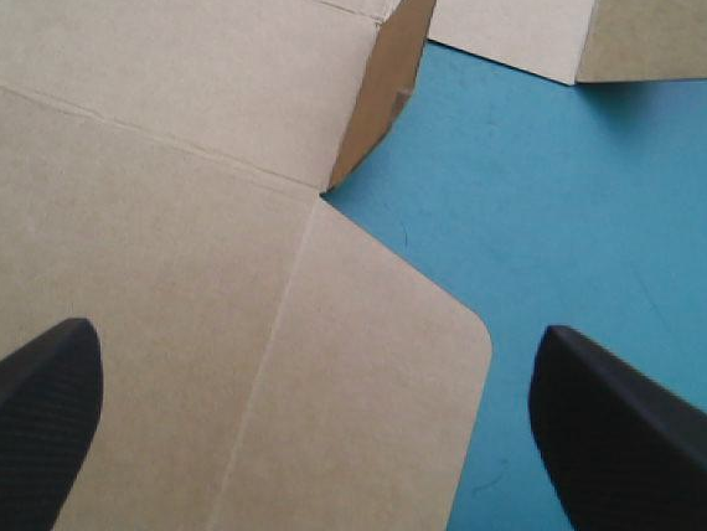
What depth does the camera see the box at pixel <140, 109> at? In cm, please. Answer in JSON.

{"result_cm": 30.7}

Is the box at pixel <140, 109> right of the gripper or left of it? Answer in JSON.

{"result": "left"}

